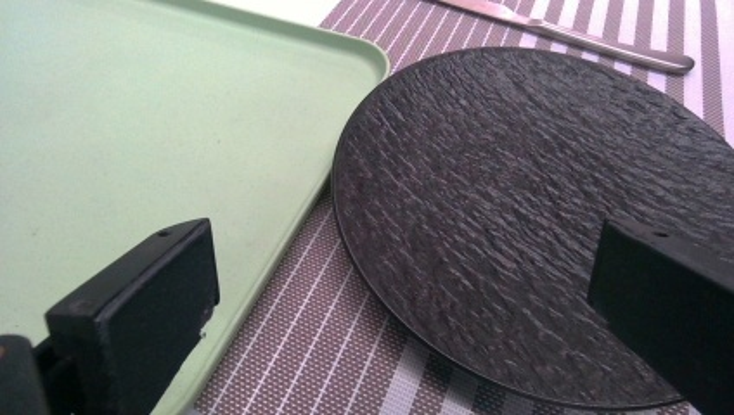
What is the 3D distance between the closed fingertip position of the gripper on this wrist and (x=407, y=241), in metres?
0.06

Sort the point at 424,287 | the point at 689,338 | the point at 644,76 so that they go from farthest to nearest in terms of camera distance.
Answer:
the point at 644,76 > the point at 424,287 > the point at 689,338

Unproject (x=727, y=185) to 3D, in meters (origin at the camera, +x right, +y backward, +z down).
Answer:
(0.180, -0.187, -0.011)

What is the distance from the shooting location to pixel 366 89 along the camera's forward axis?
25.6 centimetres

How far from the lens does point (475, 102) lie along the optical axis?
226 millimetres

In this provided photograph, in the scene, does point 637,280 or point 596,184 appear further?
point 596,184

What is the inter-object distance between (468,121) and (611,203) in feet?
0.28

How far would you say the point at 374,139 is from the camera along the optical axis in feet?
0.68

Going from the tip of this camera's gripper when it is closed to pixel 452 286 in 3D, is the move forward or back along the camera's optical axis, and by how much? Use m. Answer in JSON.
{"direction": "forward", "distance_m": 0.050}

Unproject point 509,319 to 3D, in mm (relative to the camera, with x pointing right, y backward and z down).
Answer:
(59, -155, 46)

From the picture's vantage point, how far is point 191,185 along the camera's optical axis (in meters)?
0.22

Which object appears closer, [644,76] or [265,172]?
[265,172]

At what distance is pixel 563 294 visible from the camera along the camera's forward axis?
0.16 m

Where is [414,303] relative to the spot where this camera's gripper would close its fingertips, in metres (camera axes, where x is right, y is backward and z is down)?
(0.011, -0.042, 0.033)

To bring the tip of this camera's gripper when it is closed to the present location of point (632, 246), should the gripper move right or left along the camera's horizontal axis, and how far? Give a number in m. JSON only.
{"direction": "right", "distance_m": 0.047}

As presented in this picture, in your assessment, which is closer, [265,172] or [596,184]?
[596,184]

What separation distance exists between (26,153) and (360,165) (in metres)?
0.21

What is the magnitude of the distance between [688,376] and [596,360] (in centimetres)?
8.9

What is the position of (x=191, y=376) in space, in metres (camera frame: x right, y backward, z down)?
(-0.074, -0.159, 0.072)

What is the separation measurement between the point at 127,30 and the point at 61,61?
0.173ft

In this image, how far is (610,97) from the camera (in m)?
0.22

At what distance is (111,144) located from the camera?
0.23 meters

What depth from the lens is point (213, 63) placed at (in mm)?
275

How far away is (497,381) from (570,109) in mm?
165

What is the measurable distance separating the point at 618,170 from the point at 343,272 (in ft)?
0.51

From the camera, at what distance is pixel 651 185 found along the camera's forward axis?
0.19 m

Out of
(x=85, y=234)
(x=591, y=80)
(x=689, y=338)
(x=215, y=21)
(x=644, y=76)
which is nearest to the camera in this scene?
(x=689, y=338)
